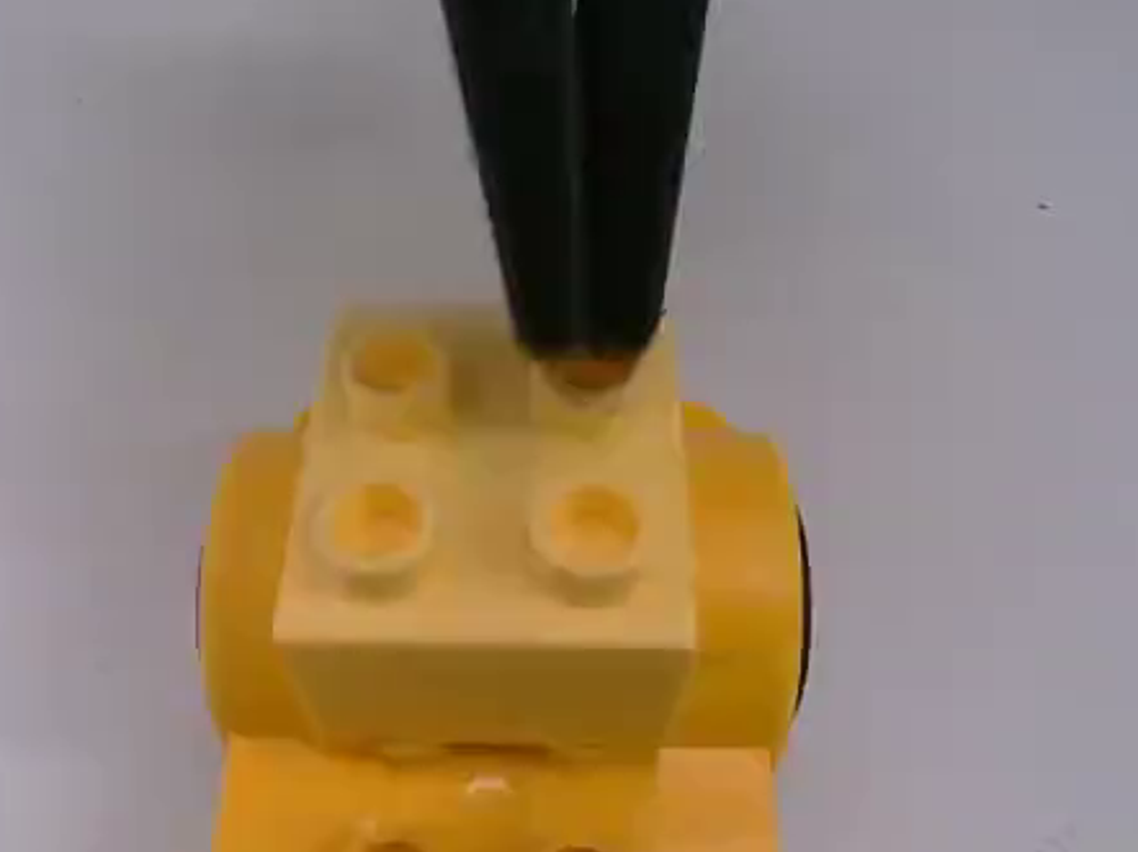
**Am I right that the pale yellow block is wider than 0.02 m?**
Yes

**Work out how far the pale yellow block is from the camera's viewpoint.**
~0.080 m

